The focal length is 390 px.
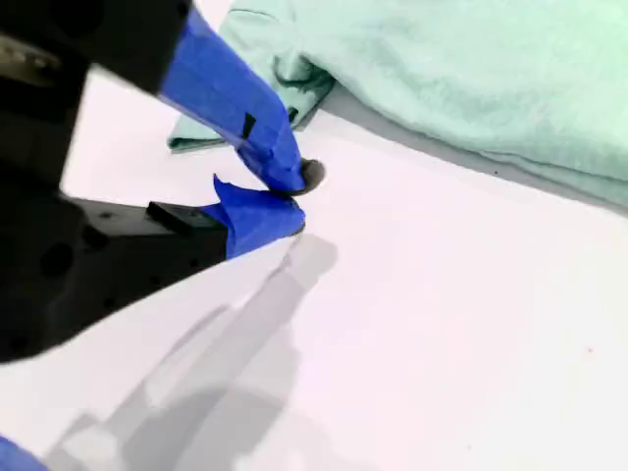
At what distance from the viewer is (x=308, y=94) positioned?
196 mm

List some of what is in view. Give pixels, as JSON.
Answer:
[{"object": "tshirt", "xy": [471, 69]}]
